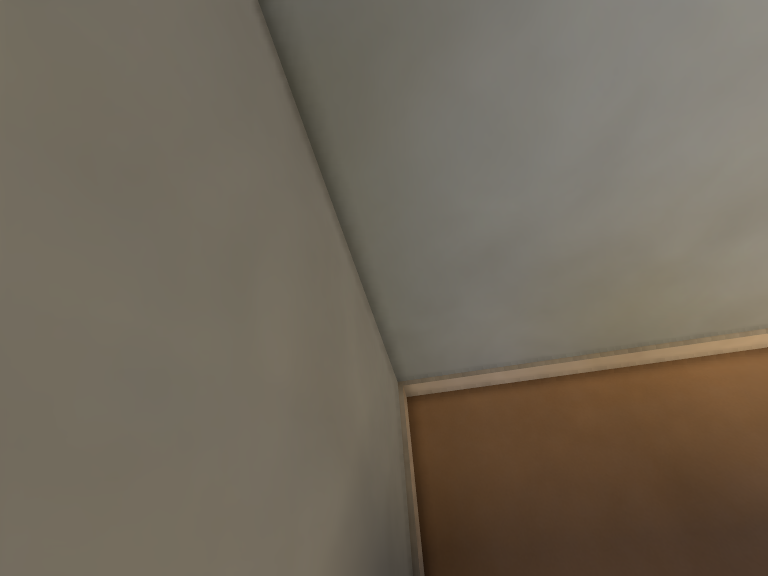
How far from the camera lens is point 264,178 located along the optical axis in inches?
11.26

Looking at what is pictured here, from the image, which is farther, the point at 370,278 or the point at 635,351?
the point at 635,351

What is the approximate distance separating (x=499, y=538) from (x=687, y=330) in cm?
85.7

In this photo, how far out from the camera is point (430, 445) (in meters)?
0.92

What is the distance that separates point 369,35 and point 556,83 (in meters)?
0.30

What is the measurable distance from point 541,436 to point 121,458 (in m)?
1.05

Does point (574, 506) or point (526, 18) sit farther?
point (574, 506)

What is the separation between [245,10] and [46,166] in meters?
0.34

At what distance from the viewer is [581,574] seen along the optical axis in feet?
2.14

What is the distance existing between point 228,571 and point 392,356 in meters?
0.76

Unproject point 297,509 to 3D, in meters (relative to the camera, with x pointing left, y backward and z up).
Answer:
(0.074, -0.235, -0.190)

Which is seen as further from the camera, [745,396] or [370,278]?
[745,396]

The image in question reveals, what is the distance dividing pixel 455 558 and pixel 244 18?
114.5 centimetres

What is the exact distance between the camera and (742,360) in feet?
2.97

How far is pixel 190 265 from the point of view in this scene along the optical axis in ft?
0.56

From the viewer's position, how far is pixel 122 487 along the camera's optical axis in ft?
0.37

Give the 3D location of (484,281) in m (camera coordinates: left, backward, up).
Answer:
(-0.258, -0.701, 0.017)

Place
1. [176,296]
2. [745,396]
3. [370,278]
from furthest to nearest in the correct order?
1. [745,396]
2. [370,278]
3. [176,296]

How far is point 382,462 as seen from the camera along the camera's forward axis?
56.2 cm

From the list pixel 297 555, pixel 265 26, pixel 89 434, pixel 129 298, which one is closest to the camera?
pixel 89 434

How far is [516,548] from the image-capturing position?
70.5 centimetres

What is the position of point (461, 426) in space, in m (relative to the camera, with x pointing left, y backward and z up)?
(-0.268, -0.943, -0.478)

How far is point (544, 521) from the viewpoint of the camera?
2.395 ft
